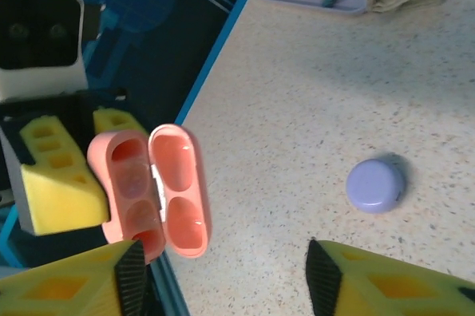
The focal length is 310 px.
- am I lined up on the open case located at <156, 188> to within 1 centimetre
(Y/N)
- N.
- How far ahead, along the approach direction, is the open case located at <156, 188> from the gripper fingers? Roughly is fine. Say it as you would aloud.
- Four centimetres.
